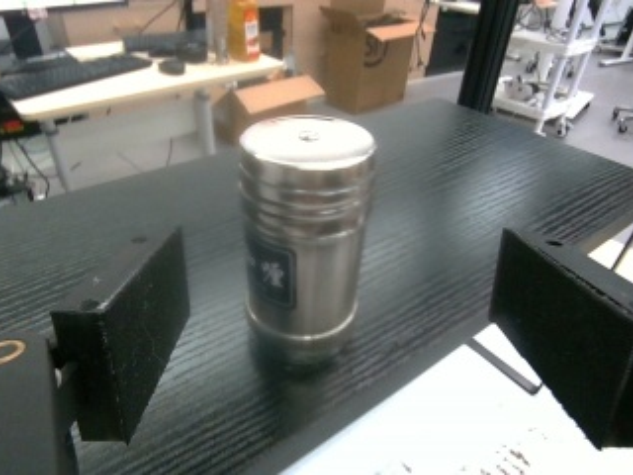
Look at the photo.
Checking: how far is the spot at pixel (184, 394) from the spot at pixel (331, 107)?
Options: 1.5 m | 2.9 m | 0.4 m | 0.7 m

2.9 m

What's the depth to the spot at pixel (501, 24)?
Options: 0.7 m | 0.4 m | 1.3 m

1.3 m

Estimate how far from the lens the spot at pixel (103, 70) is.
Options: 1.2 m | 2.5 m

1.2 m

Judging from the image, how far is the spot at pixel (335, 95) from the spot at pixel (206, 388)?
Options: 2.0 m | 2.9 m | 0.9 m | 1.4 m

2.9 m

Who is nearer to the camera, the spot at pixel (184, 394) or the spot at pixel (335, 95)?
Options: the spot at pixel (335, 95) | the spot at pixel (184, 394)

the spot at pixel (184, 394)

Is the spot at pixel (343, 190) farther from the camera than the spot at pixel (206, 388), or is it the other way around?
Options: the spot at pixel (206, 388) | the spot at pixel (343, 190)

the spot at pixel (206, 388)

